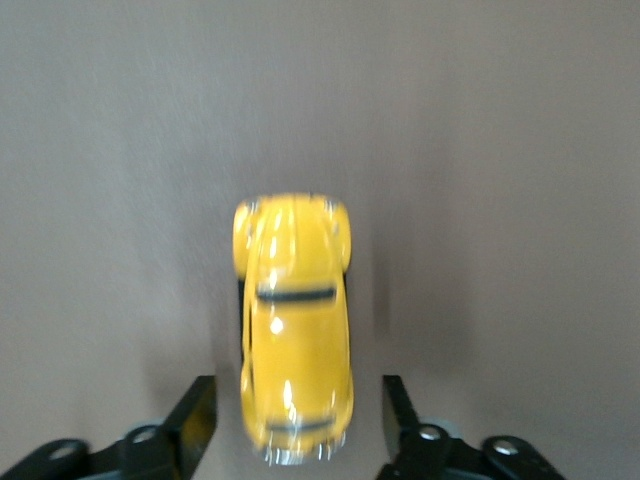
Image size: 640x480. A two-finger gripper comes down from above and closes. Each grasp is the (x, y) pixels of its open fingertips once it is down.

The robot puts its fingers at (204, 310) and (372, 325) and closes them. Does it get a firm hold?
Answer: Yes

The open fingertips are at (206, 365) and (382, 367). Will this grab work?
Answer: Yes

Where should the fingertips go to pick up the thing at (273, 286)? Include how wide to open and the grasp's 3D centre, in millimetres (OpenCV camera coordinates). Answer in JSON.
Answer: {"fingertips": [[211, 316], [365, 312]], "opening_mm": 62, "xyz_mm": [-13, 28, 158]}

